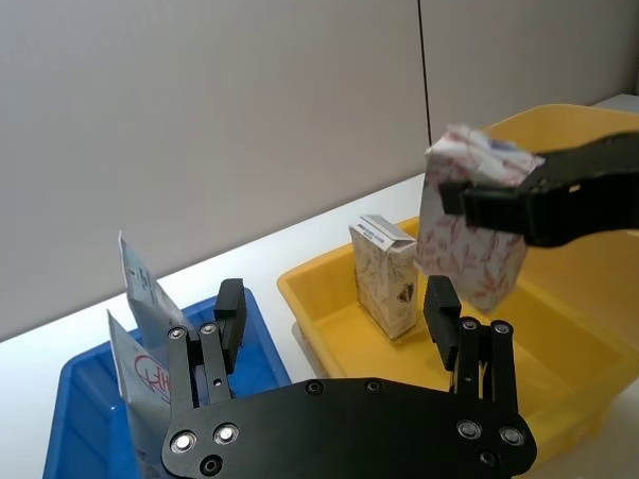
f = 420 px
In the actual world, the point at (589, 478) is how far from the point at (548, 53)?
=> Close to 72.4 centimeters.
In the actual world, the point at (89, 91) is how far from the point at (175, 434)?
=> Close to 46.2 centimeters.
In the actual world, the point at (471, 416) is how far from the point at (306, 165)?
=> Close to 54.2 centimeters.
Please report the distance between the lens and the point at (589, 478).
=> About 29.0 centimeters from the camera.
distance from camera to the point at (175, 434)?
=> Around 11.4 centimeters.
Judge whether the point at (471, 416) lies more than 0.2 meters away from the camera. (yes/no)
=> No
